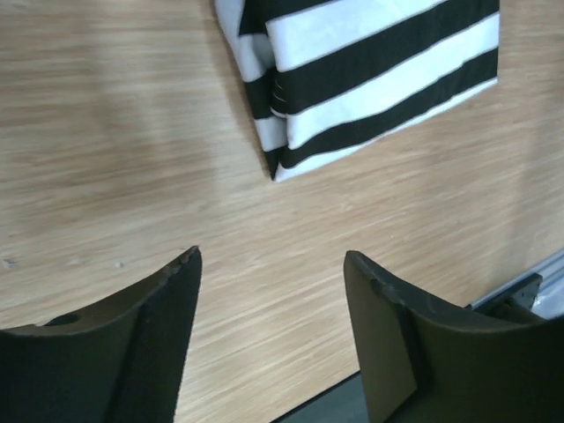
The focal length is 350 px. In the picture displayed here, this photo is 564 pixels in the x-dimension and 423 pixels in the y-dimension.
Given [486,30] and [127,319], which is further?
[486,30]

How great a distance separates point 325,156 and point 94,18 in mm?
124

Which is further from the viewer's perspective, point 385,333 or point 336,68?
point 336,68

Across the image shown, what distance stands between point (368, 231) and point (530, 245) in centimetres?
32.1

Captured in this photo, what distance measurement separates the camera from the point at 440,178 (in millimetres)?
295

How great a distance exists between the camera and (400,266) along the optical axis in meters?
0.314

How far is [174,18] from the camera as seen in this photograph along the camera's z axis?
0.151 metres

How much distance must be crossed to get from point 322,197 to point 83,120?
0.146 meters

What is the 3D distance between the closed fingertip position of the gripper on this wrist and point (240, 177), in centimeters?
6.4

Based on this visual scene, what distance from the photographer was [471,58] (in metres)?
0.211

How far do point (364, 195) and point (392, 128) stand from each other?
0.209ft

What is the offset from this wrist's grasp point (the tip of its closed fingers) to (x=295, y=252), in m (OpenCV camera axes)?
(0.012, 0.009, 0.091)

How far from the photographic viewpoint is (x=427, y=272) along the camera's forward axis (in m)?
0.343

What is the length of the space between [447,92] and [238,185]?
141 mm

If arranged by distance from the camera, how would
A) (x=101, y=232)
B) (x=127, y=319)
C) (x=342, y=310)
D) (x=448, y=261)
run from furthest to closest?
(x=448, y=261) → (x=342, y=310) → (x=101, y=232) → (x=127, y=319)

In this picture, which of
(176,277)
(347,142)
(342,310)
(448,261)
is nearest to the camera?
(176,277)

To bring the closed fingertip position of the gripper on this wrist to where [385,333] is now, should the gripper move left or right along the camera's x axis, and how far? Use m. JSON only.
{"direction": "right", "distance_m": 0.031}

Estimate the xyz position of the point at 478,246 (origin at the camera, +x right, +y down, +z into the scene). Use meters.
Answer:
(0.215, 0.036, 0.378)

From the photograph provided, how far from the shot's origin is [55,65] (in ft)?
0.445

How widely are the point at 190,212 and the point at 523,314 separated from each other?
0.451 metres

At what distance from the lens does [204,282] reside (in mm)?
210

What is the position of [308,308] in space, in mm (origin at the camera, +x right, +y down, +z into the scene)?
(20, 74, 269)

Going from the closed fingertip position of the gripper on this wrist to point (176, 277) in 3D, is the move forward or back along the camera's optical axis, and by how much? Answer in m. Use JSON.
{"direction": "back", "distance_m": 0.040}

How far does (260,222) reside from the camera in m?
0.215

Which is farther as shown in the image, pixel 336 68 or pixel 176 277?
pixel 336 68

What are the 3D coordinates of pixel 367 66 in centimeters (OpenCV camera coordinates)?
(4.1, -7.2, 16.8)

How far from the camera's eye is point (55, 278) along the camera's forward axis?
0.541ft
